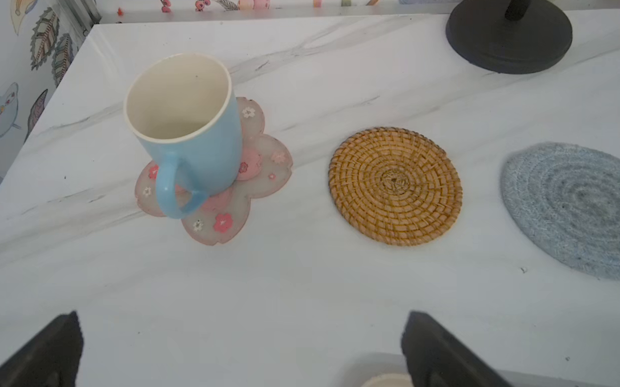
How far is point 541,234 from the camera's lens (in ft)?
0.985

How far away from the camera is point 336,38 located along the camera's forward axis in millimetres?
404

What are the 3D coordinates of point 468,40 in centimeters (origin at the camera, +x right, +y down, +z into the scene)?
(16.1, -15.3, 37.8)

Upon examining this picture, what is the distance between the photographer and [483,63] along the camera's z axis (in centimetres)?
37.5

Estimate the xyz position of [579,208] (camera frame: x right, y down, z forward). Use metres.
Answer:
(0.199, 0.006, 0.309)

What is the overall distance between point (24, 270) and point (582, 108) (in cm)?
52.8

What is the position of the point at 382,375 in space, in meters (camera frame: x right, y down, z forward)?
(0.042, 0.107, 0.251)

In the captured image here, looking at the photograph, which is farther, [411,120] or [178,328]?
[411,120]

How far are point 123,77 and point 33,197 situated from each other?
0.168 meters

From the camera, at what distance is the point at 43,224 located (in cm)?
29.5

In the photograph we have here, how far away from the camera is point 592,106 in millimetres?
359

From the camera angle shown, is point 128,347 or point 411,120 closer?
point 128,347

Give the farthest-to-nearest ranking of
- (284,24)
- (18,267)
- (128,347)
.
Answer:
(284,24) → (18,267) → (128,347)

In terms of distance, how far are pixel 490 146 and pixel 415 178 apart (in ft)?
0.257

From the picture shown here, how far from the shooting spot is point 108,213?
0.303 m

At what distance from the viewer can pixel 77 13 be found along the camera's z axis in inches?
16.90

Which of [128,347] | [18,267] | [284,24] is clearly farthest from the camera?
[284,24]

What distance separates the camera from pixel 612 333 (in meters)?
0.279

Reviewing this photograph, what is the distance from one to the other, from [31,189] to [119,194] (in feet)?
0.341

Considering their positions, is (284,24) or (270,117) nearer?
(270,117)

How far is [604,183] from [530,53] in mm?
130

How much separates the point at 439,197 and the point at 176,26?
1.229 feet

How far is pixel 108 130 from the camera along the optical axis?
13.52 inches
